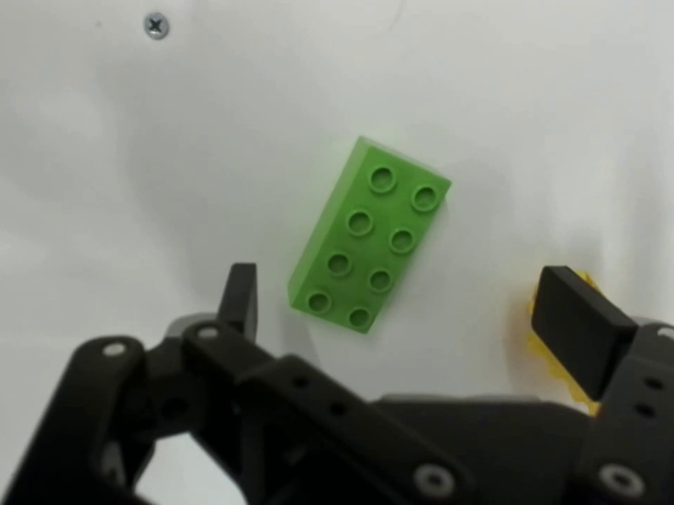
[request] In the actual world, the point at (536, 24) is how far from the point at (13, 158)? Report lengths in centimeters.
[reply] Approx. 18.5 cm.
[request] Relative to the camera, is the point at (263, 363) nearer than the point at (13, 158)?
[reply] Yes.
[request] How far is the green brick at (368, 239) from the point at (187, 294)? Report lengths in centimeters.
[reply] Approx. 7.6 cm.
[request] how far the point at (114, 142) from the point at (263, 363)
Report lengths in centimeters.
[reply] Approx. 11.7 cm.
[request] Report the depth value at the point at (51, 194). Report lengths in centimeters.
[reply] Approx. 17.9 cm.
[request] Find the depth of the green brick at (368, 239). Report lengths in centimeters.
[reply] Approx. 18.1 cm.
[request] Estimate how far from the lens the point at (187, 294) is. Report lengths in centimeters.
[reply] Approx. 20.0 cm.
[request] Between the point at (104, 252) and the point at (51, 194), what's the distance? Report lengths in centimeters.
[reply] Approx. 2.8 cm.
